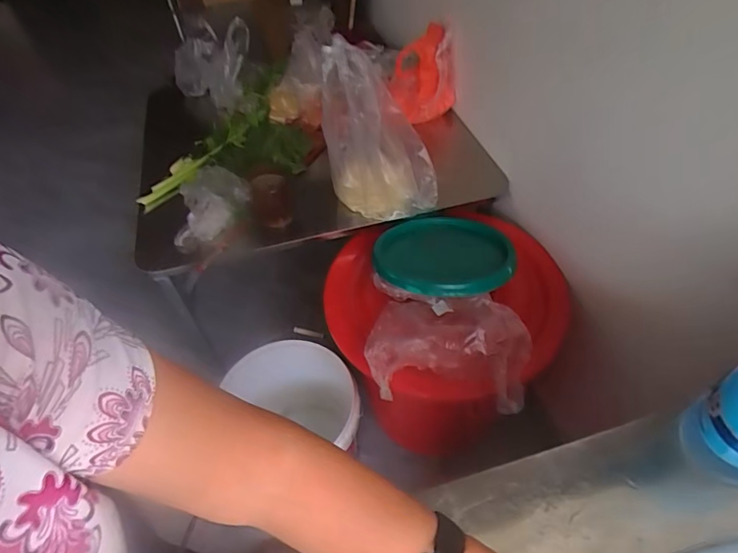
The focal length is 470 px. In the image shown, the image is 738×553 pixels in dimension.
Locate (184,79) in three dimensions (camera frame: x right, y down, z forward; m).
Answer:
(-0.606, -0.648, 1.533)

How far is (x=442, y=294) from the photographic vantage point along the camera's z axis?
0.86 m

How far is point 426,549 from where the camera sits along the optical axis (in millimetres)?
324

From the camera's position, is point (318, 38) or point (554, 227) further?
point (318, 38)

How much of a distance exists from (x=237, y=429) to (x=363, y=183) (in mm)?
790

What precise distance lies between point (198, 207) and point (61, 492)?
34.75 inches

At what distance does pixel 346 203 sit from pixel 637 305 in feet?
2.20

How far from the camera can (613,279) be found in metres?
1.02

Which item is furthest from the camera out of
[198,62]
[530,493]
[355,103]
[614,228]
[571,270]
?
[198,62]

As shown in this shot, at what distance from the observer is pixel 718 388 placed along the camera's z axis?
0.46 metres

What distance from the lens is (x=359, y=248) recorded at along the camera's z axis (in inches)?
43.21

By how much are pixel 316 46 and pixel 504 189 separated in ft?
2.13

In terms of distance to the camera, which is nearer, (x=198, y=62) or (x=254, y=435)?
(x=254, y=435)

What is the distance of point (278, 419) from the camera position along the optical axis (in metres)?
0.33

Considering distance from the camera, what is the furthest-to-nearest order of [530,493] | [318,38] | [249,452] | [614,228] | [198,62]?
[198,62] > [318,38] > [614,228] > [530,493] > [249,452]

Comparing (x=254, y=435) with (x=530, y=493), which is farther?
(x=530, y=493)

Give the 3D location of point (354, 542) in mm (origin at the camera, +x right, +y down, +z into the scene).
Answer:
(-10, 181, 316)

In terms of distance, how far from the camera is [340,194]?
1078mm

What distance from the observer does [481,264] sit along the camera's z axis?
2.949ft

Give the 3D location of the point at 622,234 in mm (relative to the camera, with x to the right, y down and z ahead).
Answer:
(525, -87, 963)

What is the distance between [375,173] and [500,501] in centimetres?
70.9

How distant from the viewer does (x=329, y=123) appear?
0.96 m

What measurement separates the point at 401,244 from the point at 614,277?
46.9 cm
